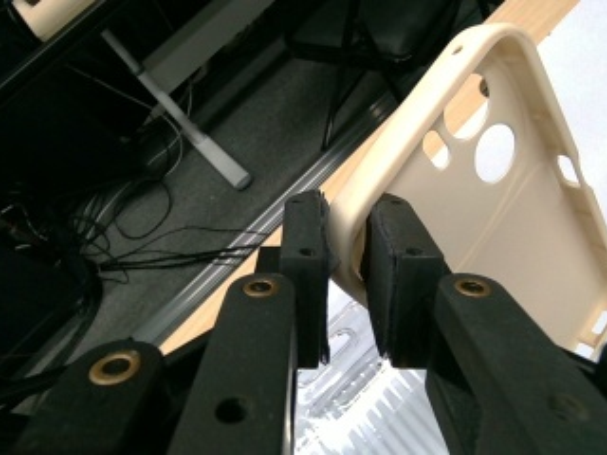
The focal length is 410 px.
From where the picture was taken, the point at column 422, row 283 is about 3.2 inches away.
From where the picture was taken, the point at column 458, row 425 is about 2.7 inches away.
From where the picture was taken, the point at column 110, row 211 is about 66.7 inches away.
From where the picture was taken, the point at column 154, row 31 is about 56.1 inches away.
From where the picture was taken, the point at column 391, row 325 is about 3.4 inches away.
From where the picture was taken, the point at column 302, row 146 is about 56.7 inches away.
The point at column 391, row 205 appears at a camera distance of 4.0 inches.
Straight-line distance, the point at column 154, row 31 to the point at column 302, row 146: 25.3 inches.
